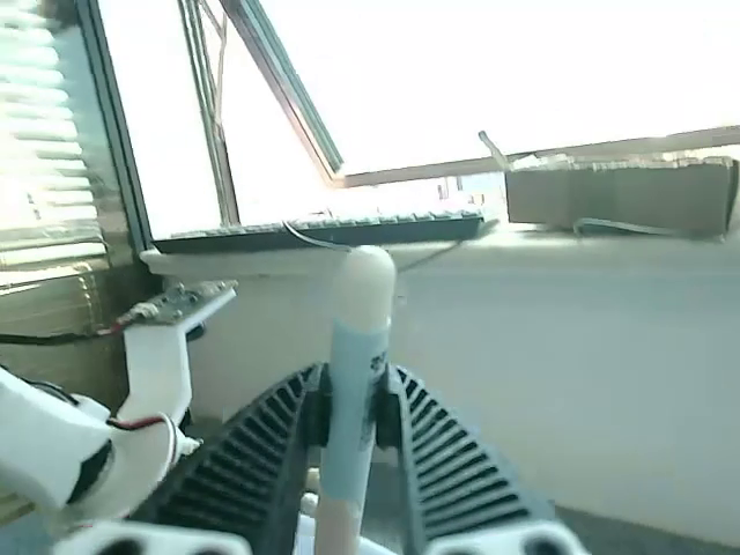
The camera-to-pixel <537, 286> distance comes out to 49 cm.
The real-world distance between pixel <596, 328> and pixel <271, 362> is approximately 41 cm.
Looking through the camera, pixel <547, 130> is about 72 cm away.
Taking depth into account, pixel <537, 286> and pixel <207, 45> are 74 cm apart.
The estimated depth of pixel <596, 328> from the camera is 48 cm.
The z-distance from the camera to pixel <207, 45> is 91 cm.
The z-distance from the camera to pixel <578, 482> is 52 cm.
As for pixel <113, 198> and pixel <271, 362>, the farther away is pixel <113, 198>.
